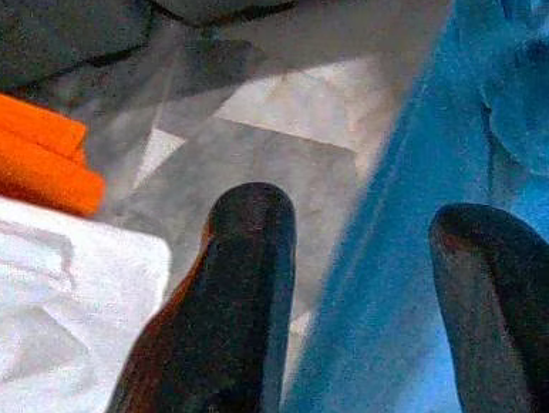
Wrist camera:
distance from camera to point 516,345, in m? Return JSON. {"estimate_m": 0.063}
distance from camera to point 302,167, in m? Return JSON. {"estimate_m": 0.945}
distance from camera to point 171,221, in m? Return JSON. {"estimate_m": 1.043}
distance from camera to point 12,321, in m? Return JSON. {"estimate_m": 0.758}
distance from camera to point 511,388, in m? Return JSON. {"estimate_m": 0.063}
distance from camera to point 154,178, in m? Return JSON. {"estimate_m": 1.100}
